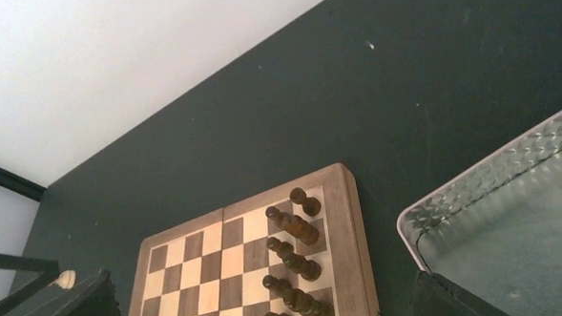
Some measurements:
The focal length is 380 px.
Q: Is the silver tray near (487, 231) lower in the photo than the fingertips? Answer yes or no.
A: No.
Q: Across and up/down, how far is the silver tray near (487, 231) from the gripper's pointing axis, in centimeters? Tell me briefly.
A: Move 16 cm right and 9 cm down.
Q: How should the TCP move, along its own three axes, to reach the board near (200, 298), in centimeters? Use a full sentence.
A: It's 6 cm left, 21 cm down and 20 cm forward in the gripper's frame.
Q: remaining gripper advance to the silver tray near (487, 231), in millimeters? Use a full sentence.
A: To be level with the silver tray near (487, 231), the gripper must still advance 149 mm.
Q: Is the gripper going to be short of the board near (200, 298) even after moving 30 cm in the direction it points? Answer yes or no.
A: no
